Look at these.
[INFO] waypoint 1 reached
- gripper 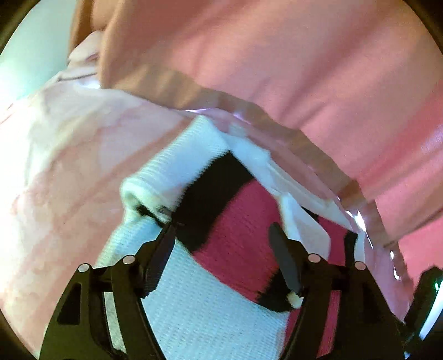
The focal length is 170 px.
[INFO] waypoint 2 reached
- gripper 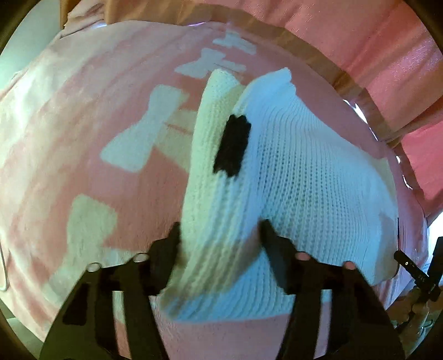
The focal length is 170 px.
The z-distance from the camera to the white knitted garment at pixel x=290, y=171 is 17 centimeters.
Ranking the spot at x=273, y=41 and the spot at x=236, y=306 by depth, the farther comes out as the spot at x=273, y=41.
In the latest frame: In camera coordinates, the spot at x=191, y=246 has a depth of 10 centimeters.
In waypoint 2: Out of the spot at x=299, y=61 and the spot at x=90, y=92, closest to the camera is the spot at x=90, y=92.
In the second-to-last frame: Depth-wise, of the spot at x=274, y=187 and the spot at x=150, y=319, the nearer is the spot at x=150, y=319.
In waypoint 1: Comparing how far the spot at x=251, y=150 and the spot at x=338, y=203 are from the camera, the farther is the spot at x=338, y=203.
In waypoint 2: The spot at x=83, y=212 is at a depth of 11 centimeters.
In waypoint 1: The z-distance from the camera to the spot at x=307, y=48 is 17 centimeters.
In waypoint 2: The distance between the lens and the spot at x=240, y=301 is 10 centimeters.
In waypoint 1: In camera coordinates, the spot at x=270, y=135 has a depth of 35 centimeters.
